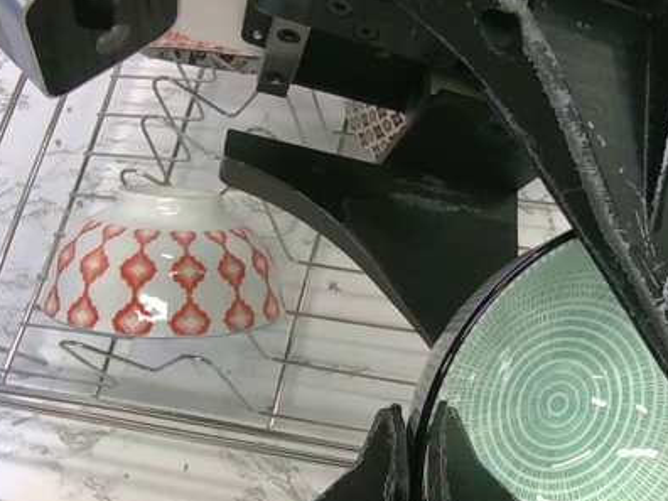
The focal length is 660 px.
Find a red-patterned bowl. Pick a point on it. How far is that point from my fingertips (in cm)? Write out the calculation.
Where the fingertips would meet: at (422, 422), depth ≈ 14.9 cm
Red-patterned bowl: at (162, 265), depth ≈ 28.8 cm
Forward = object depth − fingertip depth = 28.8 − 14.9 = 13.9 cm
Right of the fingertips ≈ -11.5 cm
Down from the fingertips ≈ -5.1 cm
Distance = √(forward² + right² + down²) = √(13.9² + (-11.5)² + (-5.1)²) = 18.7 cm
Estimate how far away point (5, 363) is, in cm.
39.9
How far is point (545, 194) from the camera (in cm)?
41.4
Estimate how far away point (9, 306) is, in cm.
43.1
